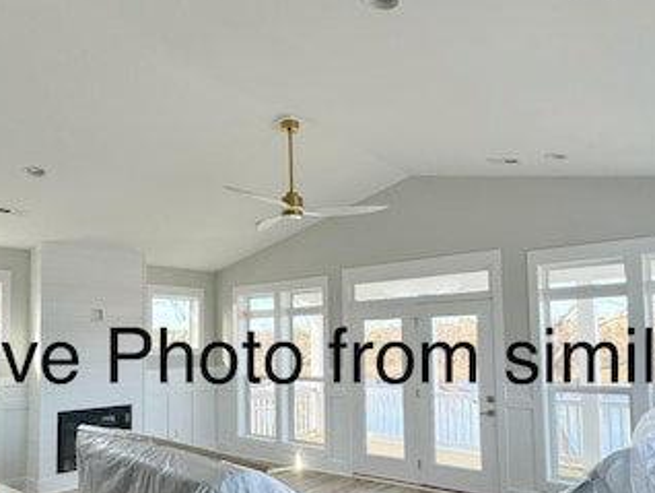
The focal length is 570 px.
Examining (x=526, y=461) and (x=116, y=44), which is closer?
(x=116, y=44)

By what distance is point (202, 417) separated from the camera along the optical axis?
7.31 meters

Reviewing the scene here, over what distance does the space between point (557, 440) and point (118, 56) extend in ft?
14.6

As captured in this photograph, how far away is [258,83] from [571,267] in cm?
305

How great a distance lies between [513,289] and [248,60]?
3131 mm

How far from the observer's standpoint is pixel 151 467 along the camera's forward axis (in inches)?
123

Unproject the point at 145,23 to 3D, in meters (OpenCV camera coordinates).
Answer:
(-0.93, -1.11, 3.11)

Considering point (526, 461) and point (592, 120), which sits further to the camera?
point (526, 461)

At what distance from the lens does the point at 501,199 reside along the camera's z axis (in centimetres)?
533

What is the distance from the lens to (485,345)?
17.2 feet

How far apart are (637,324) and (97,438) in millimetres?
4128

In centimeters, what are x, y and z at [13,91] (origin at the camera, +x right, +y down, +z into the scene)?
(-192, -91, 368)

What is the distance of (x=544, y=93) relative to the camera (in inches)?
125

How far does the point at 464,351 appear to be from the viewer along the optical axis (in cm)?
540

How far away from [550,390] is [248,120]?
3.40 m

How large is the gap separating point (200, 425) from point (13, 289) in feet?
9.21

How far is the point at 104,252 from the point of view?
21.1 ft

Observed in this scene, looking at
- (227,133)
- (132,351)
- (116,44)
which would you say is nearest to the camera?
(116,44)

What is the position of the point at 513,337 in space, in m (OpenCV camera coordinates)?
(1.70, 0.85, 5.09)

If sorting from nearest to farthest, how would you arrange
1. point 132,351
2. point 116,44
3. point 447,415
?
point 116,44 → point 447,415 → point 132,351

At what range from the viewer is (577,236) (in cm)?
484

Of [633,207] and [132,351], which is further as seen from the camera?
[132,351]

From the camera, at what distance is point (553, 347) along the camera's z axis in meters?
4.88
